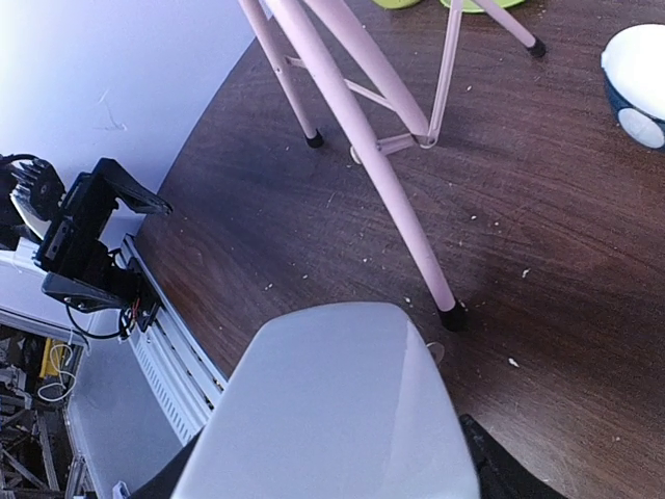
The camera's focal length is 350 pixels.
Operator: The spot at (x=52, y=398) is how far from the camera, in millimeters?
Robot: 727 millimeters.
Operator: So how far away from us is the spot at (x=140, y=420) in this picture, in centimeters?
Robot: 47 centimeters.
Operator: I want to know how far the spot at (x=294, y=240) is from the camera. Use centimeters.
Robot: 40 centimeters.
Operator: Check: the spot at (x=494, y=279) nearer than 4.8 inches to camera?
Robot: Nope.
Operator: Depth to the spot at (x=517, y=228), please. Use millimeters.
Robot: 259 millimeters.
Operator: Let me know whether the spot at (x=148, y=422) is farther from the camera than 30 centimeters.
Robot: Yep.
